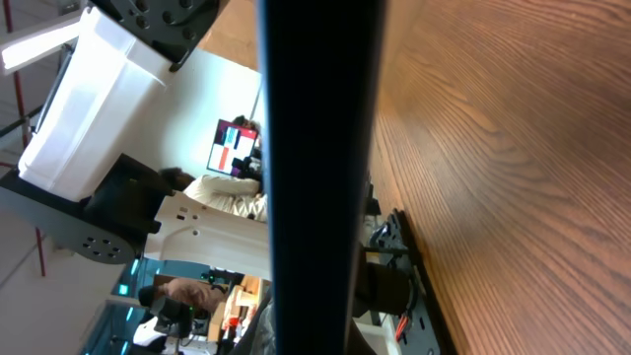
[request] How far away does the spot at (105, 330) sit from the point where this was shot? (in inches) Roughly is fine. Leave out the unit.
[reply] 141
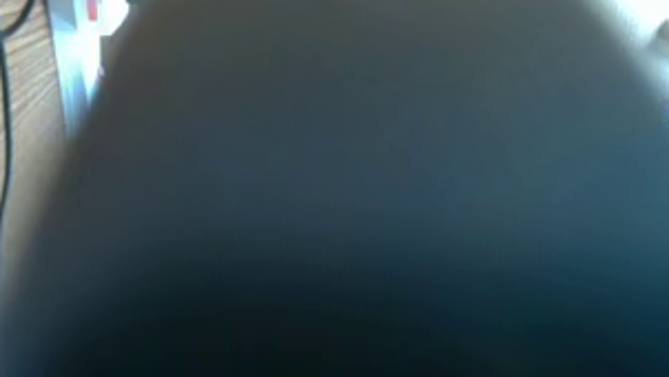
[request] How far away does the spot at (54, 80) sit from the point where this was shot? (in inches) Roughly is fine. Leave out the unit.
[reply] 23
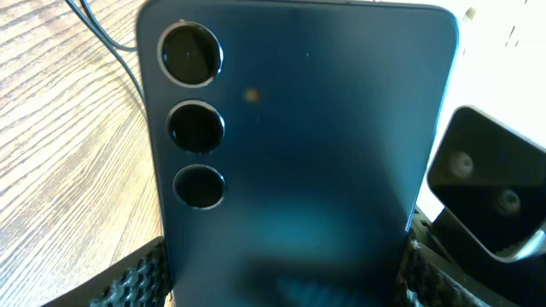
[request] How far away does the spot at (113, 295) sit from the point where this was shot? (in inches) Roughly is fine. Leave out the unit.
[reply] 3
